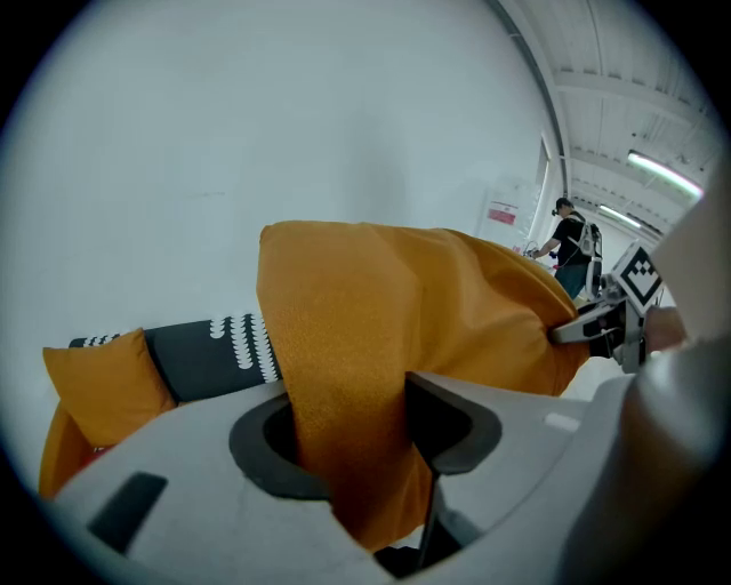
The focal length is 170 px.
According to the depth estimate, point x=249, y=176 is 34.6 cm from the camera.
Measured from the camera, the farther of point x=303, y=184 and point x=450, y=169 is point x=450, y=169.
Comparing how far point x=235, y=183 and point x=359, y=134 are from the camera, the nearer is point x=235, y=183.
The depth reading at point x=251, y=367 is 49.1 cm.
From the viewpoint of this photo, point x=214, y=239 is 36.7 cm away.
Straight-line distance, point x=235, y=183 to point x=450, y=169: 82.2 cm.
